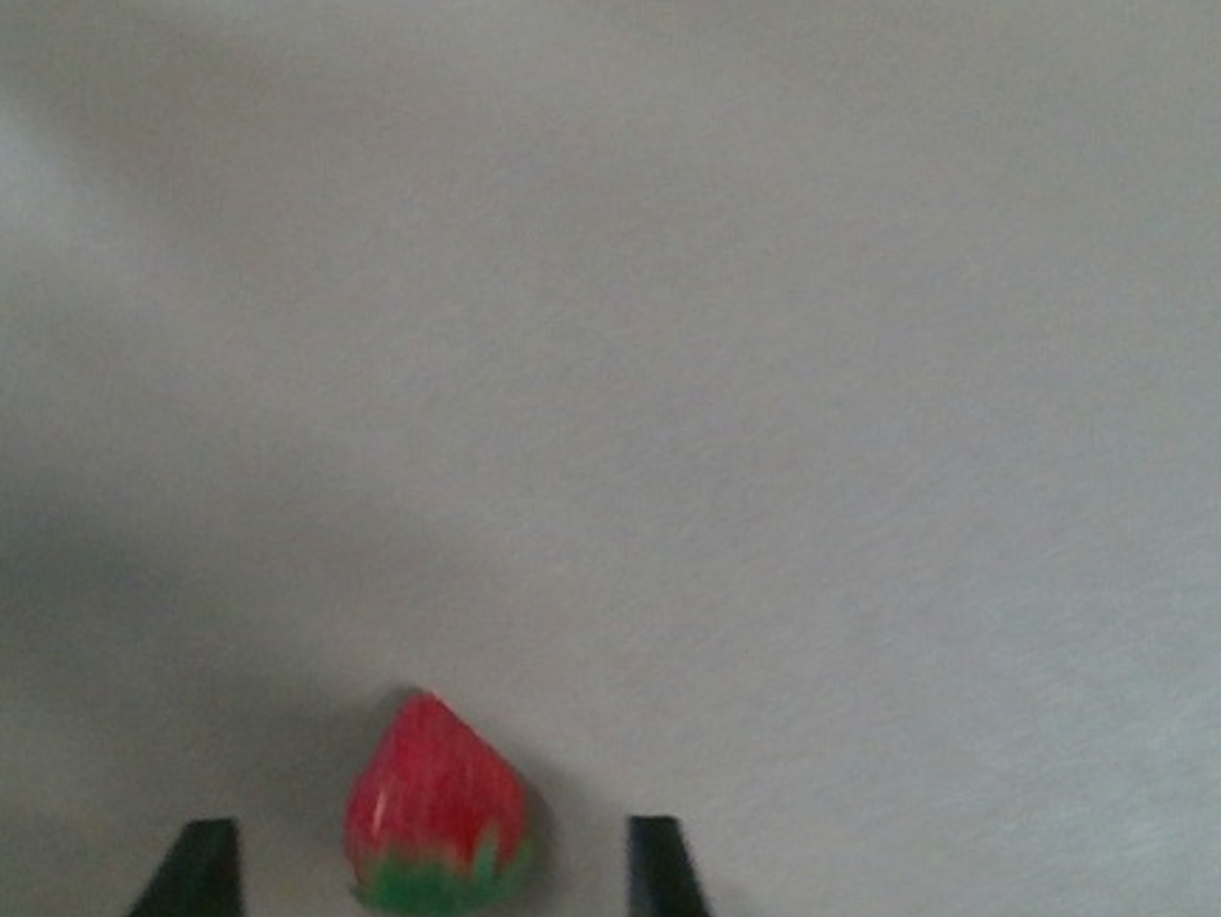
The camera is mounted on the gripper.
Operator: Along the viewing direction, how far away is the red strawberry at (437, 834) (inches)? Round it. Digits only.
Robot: 7
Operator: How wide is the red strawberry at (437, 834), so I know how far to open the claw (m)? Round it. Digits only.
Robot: 0.03
